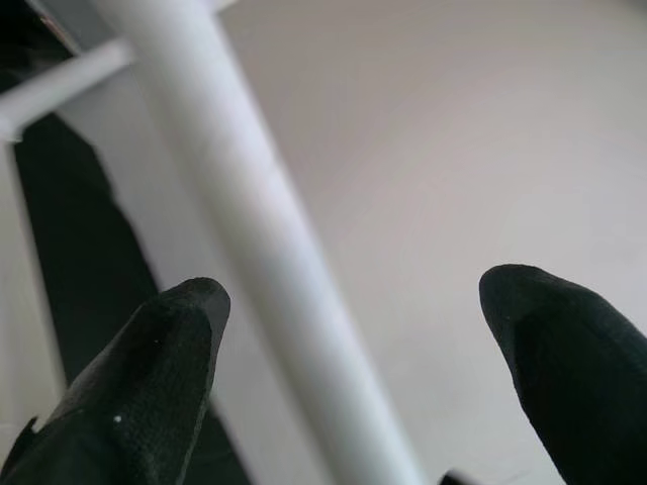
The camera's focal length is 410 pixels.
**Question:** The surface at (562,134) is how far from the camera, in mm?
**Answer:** about 794 mm

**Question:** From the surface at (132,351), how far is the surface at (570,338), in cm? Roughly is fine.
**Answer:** about 7 cm

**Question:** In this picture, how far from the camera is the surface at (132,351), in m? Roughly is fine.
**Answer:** about 0.06 m

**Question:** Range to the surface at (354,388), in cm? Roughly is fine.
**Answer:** about 17 cm

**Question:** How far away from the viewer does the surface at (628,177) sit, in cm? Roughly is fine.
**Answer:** about 78 cm

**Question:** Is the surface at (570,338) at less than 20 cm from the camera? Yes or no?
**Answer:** yes

